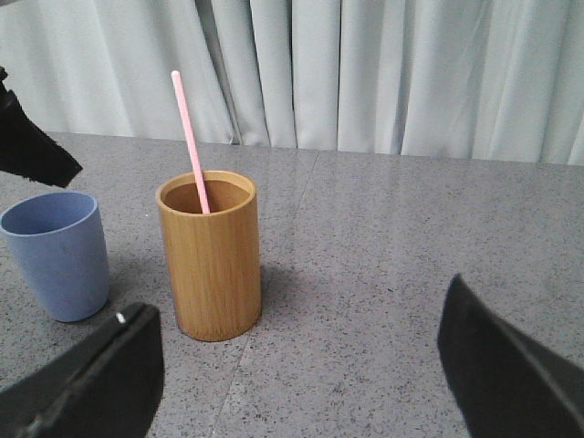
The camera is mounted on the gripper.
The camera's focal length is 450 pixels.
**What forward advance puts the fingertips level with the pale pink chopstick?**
Close to 30.6 cm.

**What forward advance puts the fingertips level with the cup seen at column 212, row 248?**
Close to 21.7 cm.

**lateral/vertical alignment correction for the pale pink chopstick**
Adjust 10.3 cm left and 4.2 cm up.

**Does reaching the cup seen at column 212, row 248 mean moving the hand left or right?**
Going by the photo, left.

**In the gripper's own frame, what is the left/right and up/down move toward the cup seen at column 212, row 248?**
It's 6.4 cm left and 8.1 cm down in the gripper's frame.

